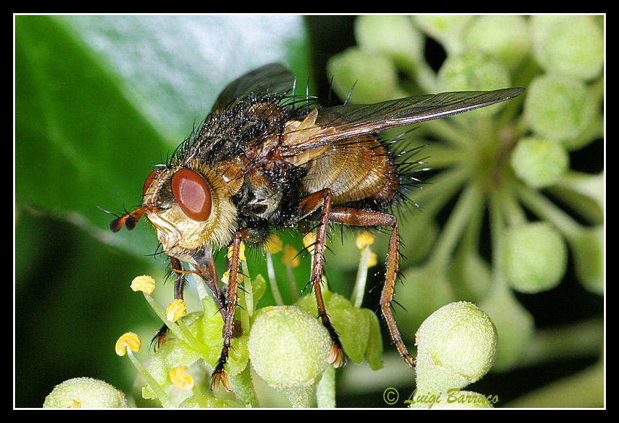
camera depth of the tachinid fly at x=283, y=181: 4.0 cm
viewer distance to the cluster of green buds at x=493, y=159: 4.6 cm
